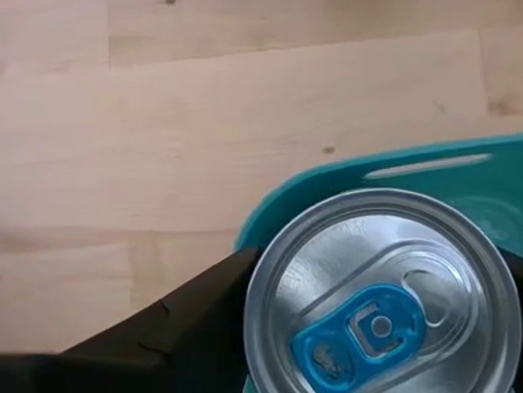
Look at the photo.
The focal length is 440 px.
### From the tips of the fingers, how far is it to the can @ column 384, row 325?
1.1 inches

